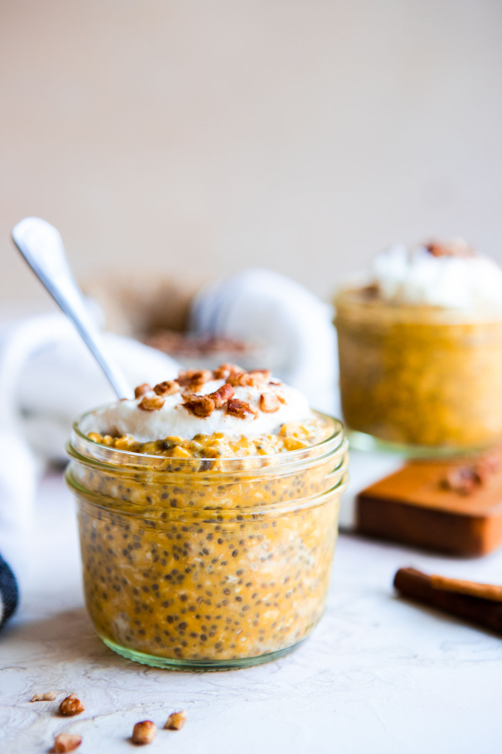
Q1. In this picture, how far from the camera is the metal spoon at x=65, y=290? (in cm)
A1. ~38.9 centimetres.

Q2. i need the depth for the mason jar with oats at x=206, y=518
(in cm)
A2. ~33.1 centimetres.

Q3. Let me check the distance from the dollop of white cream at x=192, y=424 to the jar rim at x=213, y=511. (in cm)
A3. ~3.0 centimetres.

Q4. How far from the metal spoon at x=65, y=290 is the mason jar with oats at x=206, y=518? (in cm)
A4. ~10.6 centimetres.

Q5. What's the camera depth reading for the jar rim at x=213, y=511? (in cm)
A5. ~33.1 centimetres.

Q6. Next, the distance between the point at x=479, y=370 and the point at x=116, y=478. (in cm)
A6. ~22.1 centimetres.

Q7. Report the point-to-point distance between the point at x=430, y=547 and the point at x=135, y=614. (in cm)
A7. ~15.2 centimetres.

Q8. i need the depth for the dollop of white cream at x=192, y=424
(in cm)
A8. ~34.6 centimetres.

